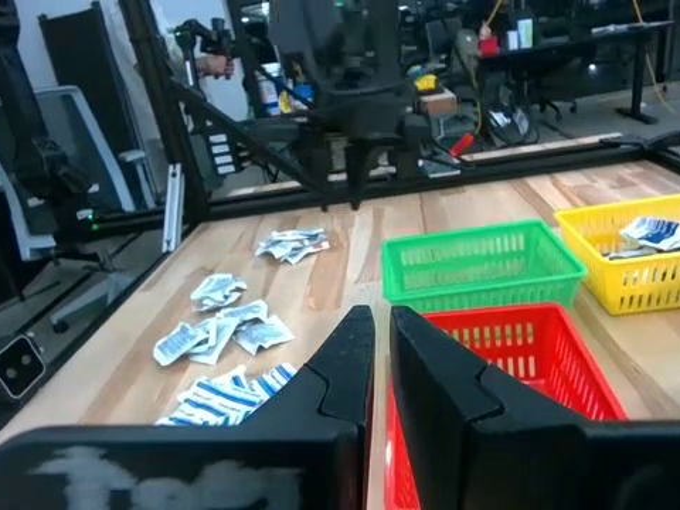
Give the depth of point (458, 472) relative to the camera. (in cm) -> Somewhere near 6.6 cm.
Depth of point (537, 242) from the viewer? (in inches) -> About 16.7 in.
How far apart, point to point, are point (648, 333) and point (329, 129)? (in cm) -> 31.5 cm or so.
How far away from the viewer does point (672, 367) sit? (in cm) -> Roughly 30.2 cm.
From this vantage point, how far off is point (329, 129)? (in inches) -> Approximately 17.2 in.
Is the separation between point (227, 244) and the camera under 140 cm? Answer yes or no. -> yes
